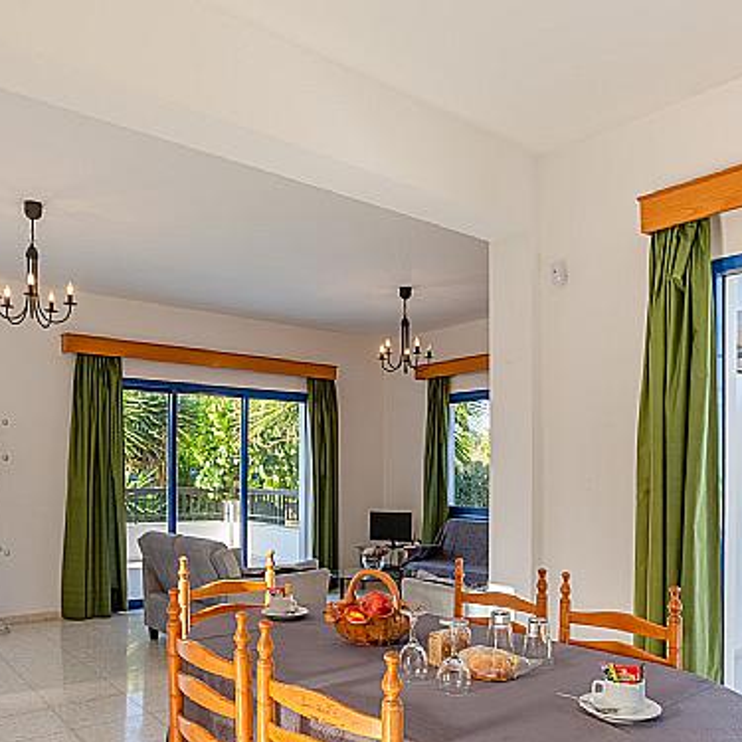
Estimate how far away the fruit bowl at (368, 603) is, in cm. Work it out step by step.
Edges: (324, 618), (410, 618)
Actual size: about 27.0 cm
Apparent size = 410 - 324 = 86 px
Focal length: about 760 px
Distance = focal length * actual size / apparent size = 760 * 27.0 / 86 = 238.6 cm
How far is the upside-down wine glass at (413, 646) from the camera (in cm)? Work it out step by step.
Edges: (408, 608), (411, 681)
Actual size: about 20.4 cm
Apparent size = sqrt((411 - 408)^2 + (681 - 608)^2) = 73 px
Distance = focal length * actual size / apparent size = 760 * 20.4 / 73 = 212.4 cm
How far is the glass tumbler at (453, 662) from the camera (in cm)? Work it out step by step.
Edges: (454, 619), (454, 693)
Actual size: about 19.7 cm
Apparent size = 693 - 619 = 74 px
Distance = focal length * actual size / apparent size = 760 * 19.7 / 74 = 202.3 cm
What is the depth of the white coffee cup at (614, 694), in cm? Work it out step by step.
Edges: (588, 694), (647, 697)
Actual size: about 13.5 cm
Apparent size = sqrt((647 - 588)^2 + (697 - 694)^2) = 59 px
Distance = focal length * actual size / apparent size = 760 * 13.5 / 59 = 173.9 cm
